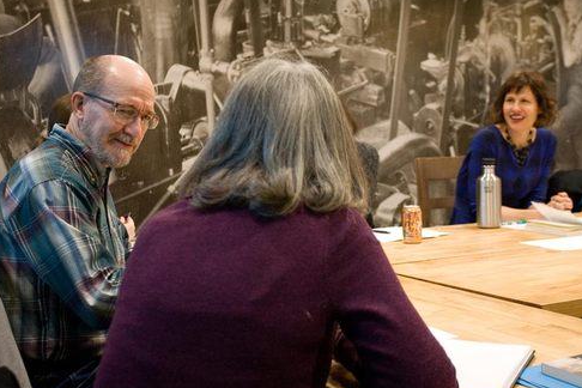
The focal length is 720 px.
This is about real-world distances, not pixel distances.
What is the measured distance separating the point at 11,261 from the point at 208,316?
782mm

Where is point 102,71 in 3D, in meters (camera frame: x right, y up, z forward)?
(-0.51, 0.33, 1.95)

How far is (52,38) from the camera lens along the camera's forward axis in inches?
159

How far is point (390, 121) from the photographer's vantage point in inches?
208

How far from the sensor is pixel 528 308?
167cm

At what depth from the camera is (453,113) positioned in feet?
18.2

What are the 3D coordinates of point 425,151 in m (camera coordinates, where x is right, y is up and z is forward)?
(1.03, 0.32, 5.50)

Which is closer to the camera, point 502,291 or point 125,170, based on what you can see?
point 502,291

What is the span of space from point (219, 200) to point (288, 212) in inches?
4.3

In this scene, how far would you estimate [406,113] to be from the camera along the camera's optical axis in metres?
5.35

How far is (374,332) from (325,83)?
0.41 metres

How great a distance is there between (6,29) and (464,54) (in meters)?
3.32

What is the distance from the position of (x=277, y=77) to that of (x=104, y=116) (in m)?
0.90

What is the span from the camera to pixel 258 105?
45.5 inches

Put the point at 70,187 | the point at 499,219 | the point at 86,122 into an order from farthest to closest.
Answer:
the point at 499,219 → the point at 86,122 → the point at 70,187

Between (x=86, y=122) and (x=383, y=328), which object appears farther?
(x=86, y=122)

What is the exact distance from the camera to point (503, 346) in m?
1.33

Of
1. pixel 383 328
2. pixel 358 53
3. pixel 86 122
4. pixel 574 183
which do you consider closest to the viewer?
pixel 383 328

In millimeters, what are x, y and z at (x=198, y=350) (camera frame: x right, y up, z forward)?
(-130, -218, 1020)

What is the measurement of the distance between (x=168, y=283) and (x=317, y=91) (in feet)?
1.26

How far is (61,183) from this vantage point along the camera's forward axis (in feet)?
5.32

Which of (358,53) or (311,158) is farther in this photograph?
(358,53)

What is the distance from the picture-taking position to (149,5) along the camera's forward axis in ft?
14.4
